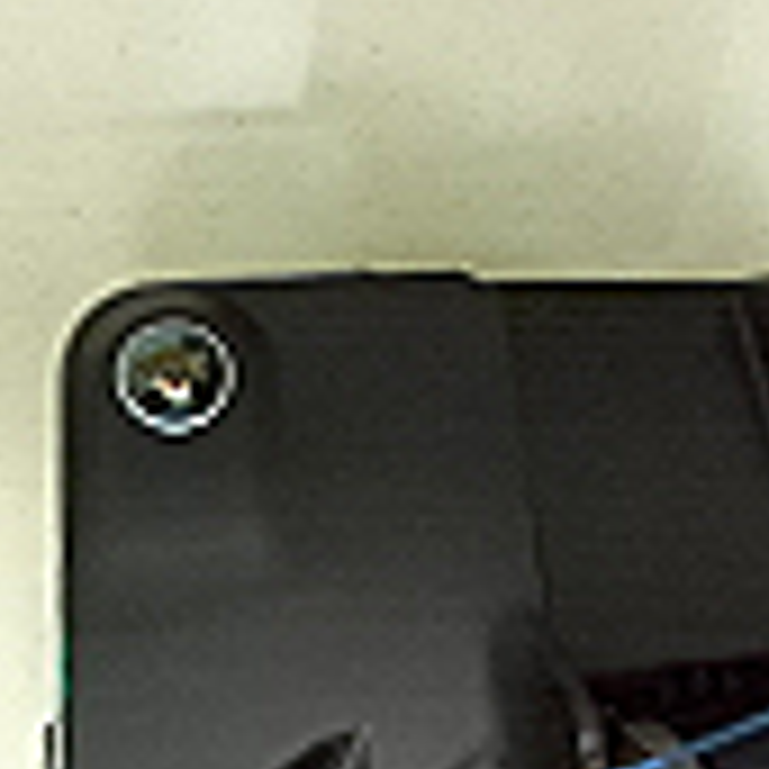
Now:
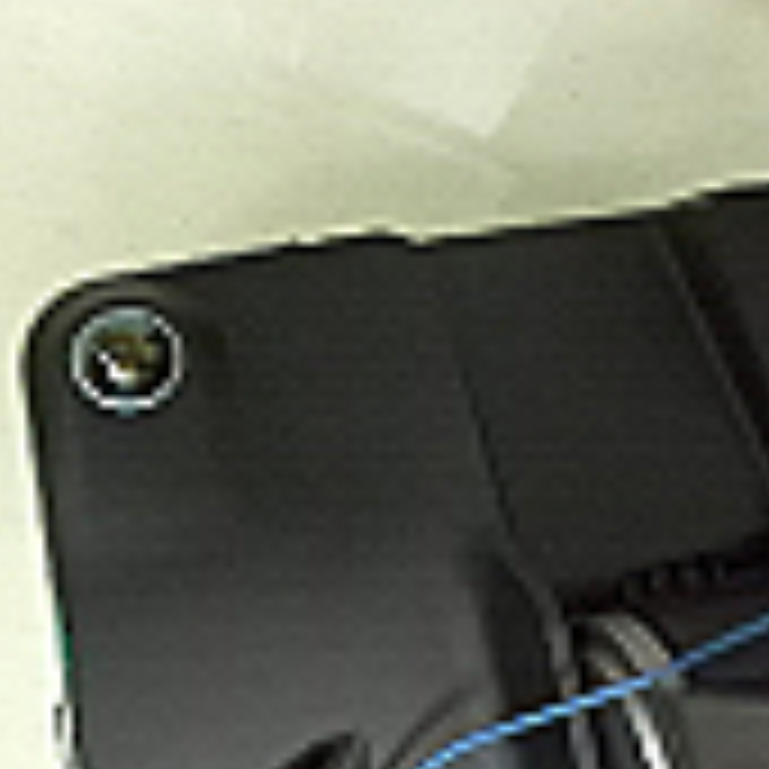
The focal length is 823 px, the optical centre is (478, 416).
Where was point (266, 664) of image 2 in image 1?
[274, 725]
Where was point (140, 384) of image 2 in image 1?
[184, 407]
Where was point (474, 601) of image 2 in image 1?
[502, 686]
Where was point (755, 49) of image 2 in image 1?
out of view
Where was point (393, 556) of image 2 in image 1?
[422, 625]
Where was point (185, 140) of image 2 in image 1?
[256, 135]
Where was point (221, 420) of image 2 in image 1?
[261, 455]
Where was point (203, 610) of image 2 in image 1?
[215, 656]
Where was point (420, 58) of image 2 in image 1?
[505, 81]
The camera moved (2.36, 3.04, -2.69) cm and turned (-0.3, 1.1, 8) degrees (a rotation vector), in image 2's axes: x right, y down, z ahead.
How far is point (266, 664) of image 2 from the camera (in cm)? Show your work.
In image 1: (274, 725)
Lens distortion: small
With the camera's turn undone = (274, 725) rotated by (0.3, -1.1, -8) degrees = (303, 748)
Parallax in y = 748 - 664 = 84 px
Pixels from centre = 748 - 416 = 332 px
Depth = (focal length * move down - pixels from centre * move ahead) / parallax = (823 * 3.04 - 332 * (-2.69)) / 84 = (2501.92 - (-893.08)) / 84 = 3395 / 84 = 40.4 cm
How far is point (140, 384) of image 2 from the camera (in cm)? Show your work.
In image 1: (184, 407)
Lens distortion: small
With the camera's turn undone = (184, 407) rotated by (0.3, -1.1, -8) degrees = (167, 445)
Parallax in y = 445 - 384 = 61 px
Pixels from centre = 445 - 416 = 29 px
Depth = (focal length * move down - pixels from centre * move ahead) / parallax = (823 * 3.04 - 29 * (-2.69)) / 61 = (2501.92 - (-78.01)) / 61 = 2579.93 / 61 = 42.3 cm
